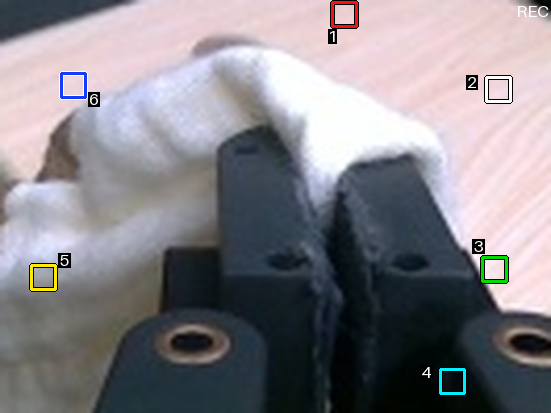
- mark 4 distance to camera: 7.6 cm
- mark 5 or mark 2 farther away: mark 2
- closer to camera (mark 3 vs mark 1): mark 3
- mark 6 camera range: 53.3 cm
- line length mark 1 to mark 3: 24.6 cm
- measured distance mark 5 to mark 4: 7.3 cm
